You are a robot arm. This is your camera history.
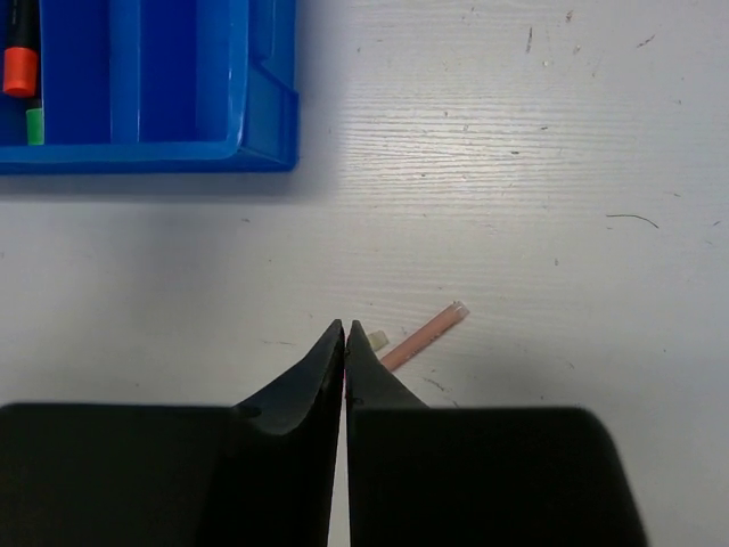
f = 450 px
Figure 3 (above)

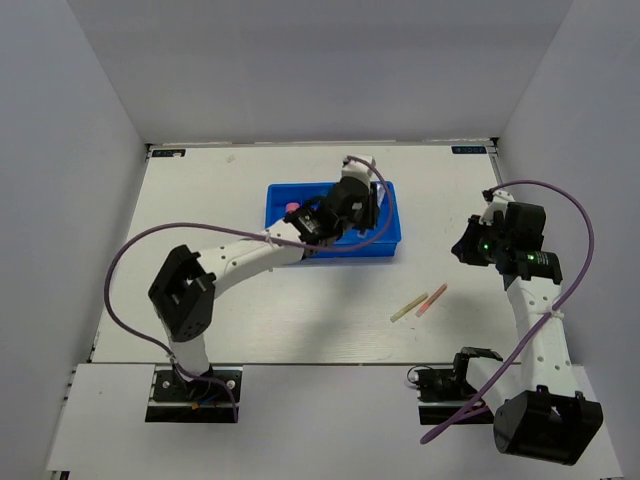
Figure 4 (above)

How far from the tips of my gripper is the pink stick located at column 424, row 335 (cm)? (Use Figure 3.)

16.1 centimetres.

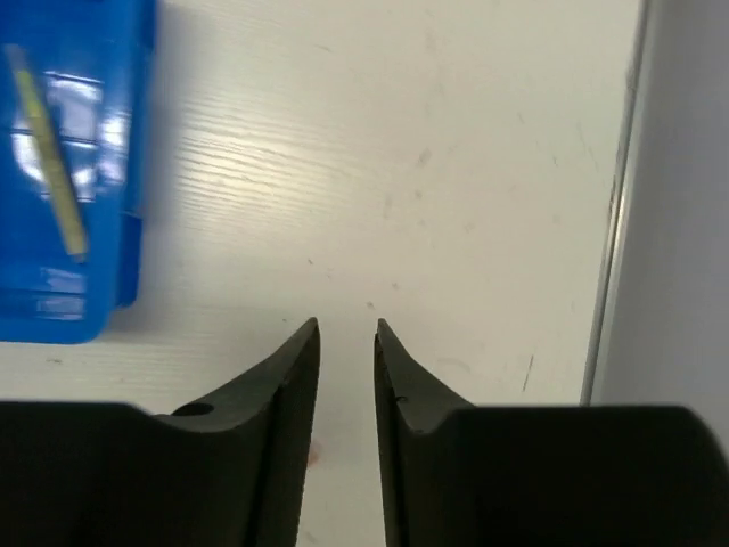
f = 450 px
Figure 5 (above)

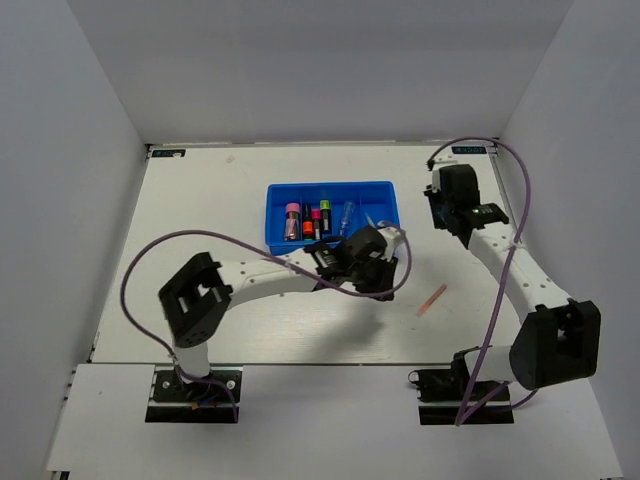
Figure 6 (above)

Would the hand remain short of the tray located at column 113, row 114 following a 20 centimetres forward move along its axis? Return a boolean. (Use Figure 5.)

false

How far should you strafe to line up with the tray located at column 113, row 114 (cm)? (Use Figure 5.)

My estimate is 10.2 centimetres to the left.

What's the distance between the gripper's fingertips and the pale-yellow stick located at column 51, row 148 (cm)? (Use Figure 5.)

21.6 centimetres from the fingertips.

